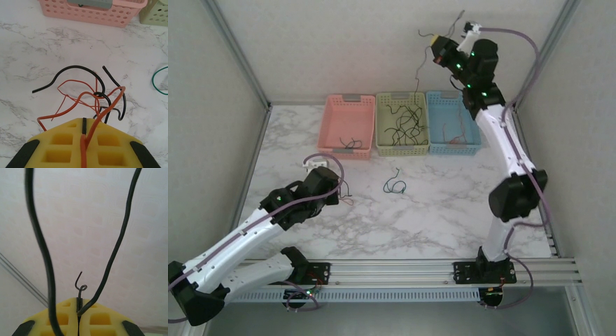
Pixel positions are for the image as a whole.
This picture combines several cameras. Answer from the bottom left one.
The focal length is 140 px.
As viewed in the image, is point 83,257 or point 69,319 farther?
point 83,257

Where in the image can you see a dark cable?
(119, 240)

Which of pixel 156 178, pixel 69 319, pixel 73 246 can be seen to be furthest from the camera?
pixel 73 246

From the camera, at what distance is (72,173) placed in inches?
10.26

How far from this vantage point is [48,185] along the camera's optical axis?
29.7 cm

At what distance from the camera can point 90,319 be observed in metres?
0.069

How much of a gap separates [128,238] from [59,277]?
33.9cm

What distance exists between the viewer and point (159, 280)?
341 millimetres

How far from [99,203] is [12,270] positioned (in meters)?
0.643

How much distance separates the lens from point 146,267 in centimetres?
33.3

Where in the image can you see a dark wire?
(39, 240)

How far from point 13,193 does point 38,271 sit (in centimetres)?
35.7

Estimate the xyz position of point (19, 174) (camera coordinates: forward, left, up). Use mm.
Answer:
(311, 149, 178)

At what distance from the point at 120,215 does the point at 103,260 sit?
142mm

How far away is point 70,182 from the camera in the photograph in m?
0.273

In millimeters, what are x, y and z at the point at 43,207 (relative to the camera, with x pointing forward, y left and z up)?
(343, 102, 113)

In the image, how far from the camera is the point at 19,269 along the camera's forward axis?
717 millimetres

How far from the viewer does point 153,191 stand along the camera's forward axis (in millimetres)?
227
